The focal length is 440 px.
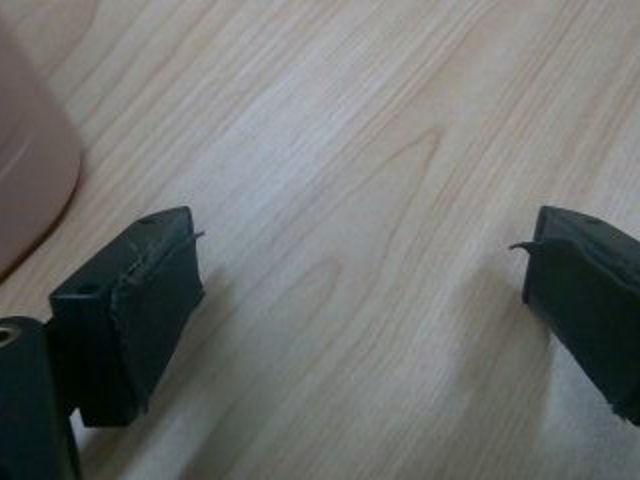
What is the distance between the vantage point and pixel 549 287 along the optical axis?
8.4cm

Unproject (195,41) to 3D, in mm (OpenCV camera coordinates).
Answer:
(-40, -64, 139)

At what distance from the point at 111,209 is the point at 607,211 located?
129mm

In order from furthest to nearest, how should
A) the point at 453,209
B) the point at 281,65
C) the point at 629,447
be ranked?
the point at 281,65 > the point at 453,209 > the point at 629,447

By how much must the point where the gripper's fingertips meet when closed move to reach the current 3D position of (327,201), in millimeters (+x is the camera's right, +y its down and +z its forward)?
(-11, -12, 2)

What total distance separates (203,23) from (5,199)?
0.278 feet

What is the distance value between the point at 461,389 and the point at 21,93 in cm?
11.1

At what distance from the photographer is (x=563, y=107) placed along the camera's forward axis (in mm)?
125

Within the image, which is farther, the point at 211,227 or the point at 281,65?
the point at 281,65

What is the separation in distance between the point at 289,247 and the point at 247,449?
0.150 ft

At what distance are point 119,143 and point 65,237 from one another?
0.030 m

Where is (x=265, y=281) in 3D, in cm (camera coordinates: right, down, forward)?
(-1.3, 1.0, 10.4)

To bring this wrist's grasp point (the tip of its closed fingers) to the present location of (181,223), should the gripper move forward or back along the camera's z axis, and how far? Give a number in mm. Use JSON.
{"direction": "back", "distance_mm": 25}

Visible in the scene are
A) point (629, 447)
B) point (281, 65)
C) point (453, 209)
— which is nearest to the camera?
point (629, 447)

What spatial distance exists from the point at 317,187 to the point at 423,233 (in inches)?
1.18

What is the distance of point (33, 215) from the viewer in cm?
10.2

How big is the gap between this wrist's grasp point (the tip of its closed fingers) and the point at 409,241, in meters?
0.010

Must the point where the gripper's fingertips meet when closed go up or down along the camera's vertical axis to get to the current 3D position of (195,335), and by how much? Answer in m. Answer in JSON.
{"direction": "down", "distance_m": 0.020}

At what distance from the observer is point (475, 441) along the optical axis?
8.9cm

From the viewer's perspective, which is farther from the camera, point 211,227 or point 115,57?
point 115,57

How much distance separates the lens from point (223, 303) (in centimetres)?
10.2

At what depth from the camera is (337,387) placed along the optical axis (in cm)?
9.4

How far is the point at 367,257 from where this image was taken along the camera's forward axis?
0.349 ft

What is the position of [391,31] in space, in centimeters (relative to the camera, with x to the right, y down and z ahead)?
(2.3, -6.8, 14.0)

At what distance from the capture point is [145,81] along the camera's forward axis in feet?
0.434

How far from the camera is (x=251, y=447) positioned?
8.9cm
